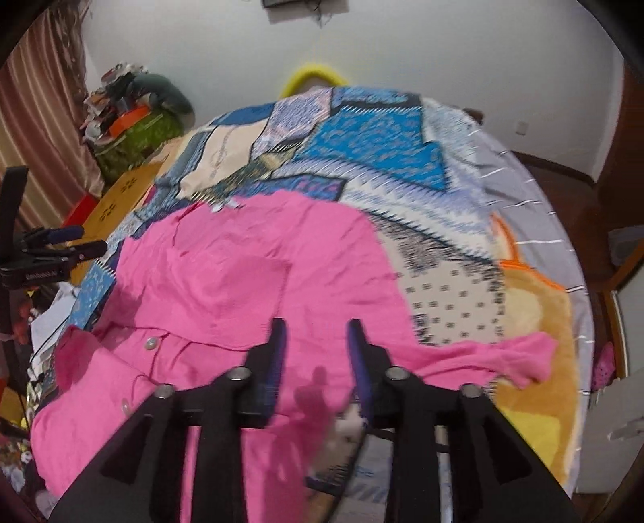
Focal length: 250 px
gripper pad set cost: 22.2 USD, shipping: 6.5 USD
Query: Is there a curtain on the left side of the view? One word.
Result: Yes
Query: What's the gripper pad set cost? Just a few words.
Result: 22.2 USD
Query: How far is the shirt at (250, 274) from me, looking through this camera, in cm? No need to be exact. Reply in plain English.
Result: From the viewpoint of this photo, the shirt at (250, 274) is 22cm away.
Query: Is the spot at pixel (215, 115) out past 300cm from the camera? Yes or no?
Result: no
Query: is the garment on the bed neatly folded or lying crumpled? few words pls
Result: Lying crumpled
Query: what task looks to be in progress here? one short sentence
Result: The robot seems to be handling or folding a pink garment on a bed.
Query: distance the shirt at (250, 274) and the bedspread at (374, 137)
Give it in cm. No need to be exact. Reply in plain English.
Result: A string stretched from the shirt at (250, 274) to the bedspread at (374, 137) would measure 37cm.
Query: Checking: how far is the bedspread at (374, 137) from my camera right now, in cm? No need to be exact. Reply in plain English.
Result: The scene depth at the bedspread at (374, 137) is 43cm.
